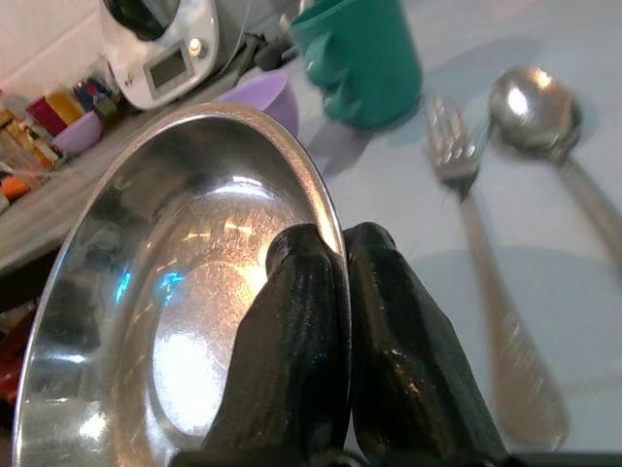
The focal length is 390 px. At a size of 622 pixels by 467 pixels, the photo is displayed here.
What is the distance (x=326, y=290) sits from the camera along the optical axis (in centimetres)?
7.0

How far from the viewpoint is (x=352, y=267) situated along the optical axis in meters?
0.08

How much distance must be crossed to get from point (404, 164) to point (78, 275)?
181mm

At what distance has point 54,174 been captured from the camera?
905mm

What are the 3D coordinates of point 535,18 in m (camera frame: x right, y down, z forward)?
(0.171, -0.160, 0.300)

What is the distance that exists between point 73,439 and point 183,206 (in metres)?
0.11

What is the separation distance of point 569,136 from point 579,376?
114 mm

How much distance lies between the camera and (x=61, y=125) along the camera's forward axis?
1.03 meters

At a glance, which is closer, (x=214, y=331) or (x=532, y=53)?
(x=214, y=331)

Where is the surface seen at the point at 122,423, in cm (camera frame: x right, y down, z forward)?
(-8.0, 8.3, 16.7)

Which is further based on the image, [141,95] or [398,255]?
[141,95]

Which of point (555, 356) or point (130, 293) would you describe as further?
point (130, 293)

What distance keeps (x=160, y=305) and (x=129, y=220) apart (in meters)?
0.04

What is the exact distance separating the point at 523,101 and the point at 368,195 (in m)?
0.09

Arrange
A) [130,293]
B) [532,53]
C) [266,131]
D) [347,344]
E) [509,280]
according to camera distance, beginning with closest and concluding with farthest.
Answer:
[347,344] → [266,131] → [509,280] → [130,293] → [532,53]

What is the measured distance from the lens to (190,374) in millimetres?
150

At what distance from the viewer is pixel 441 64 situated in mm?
318

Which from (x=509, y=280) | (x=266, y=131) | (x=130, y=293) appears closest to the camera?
(x=266, y=131)

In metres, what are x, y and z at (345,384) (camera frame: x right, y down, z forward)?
(0.006, 0.027, 0.069)

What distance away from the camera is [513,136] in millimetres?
196

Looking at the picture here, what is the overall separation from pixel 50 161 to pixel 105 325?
3.315 feet

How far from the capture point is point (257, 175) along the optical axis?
0.14 metres

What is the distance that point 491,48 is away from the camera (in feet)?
0.98
